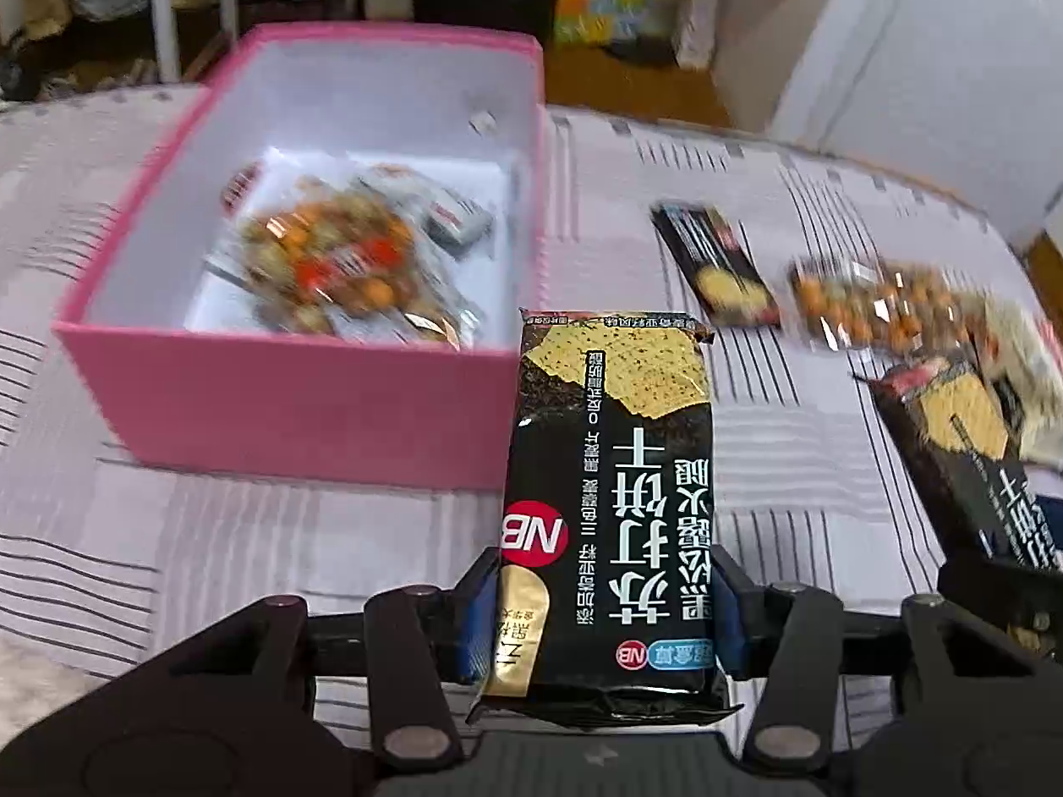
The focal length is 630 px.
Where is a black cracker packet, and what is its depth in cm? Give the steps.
Location: (606, 525)
Endpoints: (503, 519), (710, 521)
Size in the image = √((710 − 503)² + (521 − 519)²) = 207 px
Real size ≈ 4.6 cm
Distance = focal length × real size ÷ size in the image = 630 × 4.6 ÷ 207 = 14.0 cm
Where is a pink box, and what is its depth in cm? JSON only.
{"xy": [452, 98], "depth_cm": 41.0}
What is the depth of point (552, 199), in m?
0.451
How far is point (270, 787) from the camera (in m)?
0.048
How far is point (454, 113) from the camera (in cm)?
42.2
